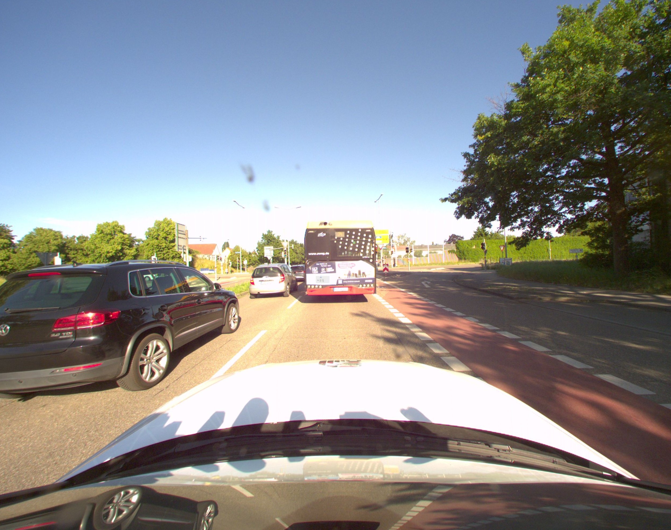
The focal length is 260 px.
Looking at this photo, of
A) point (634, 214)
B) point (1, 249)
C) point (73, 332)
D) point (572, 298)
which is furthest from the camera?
point (1, 249)

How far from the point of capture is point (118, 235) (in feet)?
181

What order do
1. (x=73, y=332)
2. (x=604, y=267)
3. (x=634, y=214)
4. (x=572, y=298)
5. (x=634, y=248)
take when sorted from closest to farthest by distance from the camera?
(x=73, y=332) < (x=572, y=298) < (x=634, y=248) < (x=604, y=267) < (x=634, y=214)

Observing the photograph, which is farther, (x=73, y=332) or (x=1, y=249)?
(x=1, y=249)

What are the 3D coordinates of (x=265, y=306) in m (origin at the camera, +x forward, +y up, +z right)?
(9.54, -1.51, -2.56)

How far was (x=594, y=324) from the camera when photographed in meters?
6.08

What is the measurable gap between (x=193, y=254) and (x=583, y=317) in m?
72.4

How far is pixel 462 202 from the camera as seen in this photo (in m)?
12.3

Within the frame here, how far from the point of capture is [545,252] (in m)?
65.0

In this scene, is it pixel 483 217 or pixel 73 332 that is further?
pixel 483 217

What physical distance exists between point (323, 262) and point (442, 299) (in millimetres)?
4963

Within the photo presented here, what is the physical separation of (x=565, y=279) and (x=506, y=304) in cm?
654

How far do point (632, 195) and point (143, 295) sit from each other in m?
21.9

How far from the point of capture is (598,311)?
23.7 feet

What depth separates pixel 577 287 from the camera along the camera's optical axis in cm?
1097

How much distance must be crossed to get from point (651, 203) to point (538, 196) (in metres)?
8.53

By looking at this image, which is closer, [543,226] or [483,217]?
[483,217]

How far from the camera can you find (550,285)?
1211 cm

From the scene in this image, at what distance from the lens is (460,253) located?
213 ft

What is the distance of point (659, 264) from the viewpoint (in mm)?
11147

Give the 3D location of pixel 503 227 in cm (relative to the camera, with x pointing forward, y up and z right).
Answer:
(1739, 249, 1129)

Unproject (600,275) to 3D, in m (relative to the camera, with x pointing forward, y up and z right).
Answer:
(11.43, -0.47, 11.71)

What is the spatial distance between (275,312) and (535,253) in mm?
77071
